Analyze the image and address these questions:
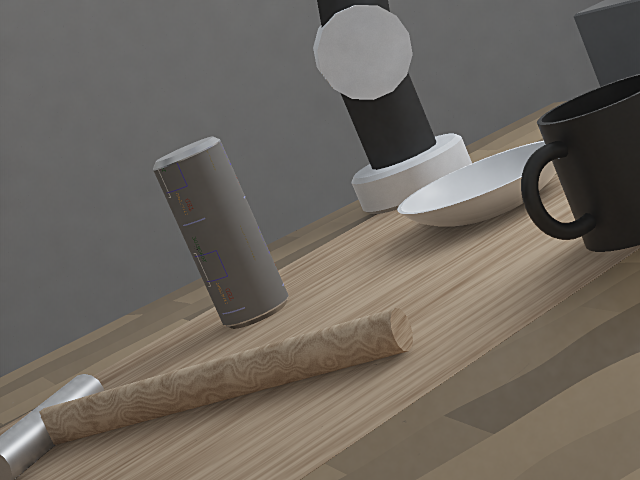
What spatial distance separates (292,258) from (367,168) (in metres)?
0.124

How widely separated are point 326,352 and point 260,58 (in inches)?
142.42

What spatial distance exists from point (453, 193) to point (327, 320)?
0.214 m

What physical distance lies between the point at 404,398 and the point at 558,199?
1.054ft

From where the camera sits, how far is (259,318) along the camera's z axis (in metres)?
0.959

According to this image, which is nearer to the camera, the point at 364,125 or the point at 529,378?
the point at 529,378

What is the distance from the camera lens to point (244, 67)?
4.308m

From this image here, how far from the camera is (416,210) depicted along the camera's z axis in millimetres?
1021

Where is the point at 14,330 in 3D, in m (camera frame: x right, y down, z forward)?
(-1.046, 0.310, 4.552)

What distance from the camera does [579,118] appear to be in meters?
0.740

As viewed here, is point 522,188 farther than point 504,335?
Yes

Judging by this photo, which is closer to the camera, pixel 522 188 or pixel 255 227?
pixel 522 188

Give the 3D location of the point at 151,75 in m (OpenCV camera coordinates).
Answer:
(-0.549, -0.536, 4.332)

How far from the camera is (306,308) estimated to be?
93.9 centimetres

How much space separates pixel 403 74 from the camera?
1.133 m

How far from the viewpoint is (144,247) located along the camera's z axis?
14.630 ft

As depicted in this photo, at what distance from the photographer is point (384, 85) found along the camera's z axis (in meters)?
1.134
